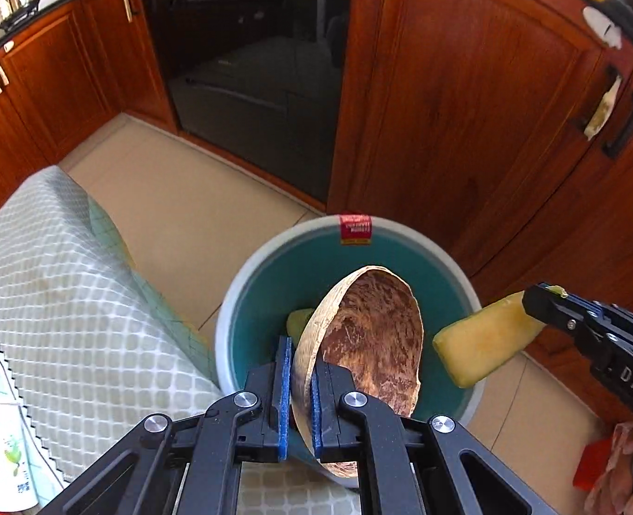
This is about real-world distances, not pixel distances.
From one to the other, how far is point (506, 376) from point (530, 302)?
0.687 m

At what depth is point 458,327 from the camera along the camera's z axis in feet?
0.544

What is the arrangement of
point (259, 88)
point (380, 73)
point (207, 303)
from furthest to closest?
point (207, 303) → point (259, 88) → point (380, 73)

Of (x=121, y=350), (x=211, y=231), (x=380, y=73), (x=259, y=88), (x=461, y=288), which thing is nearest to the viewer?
(x=121, y=350)

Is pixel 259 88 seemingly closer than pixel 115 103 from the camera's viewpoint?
Yes

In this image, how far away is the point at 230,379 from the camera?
0.187 metres

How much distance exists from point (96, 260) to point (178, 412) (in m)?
0.141

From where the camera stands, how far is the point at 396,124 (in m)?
0.411

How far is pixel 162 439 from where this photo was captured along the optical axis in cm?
5.3

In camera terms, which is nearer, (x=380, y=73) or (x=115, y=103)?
(x=380, y=73)

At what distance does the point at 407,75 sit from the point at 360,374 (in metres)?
0.385

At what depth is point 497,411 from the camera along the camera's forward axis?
1.849ft

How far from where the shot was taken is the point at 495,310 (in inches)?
6.12

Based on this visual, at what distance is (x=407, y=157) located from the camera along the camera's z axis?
0.446 metres

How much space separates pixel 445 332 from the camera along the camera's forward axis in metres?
0.168

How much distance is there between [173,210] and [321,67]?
626 millimetres

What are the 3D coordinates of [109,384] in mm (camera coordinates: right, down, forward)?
(-124, 76, 126)

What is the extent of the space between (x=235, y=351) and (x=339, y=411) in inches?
6.41

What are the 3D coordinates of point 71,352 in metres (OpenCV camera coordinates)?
(-0.163, 0.062, 0.130)

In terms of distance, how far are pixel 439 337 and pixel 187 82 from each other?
817mm

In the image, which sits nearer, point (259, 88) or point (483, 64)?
point (483, 64)

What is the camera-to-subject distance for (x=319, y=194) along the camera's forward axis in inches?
26.83

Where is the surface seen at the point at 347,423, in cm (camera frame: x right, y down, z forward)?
(0.9, 4.5, 6.9)
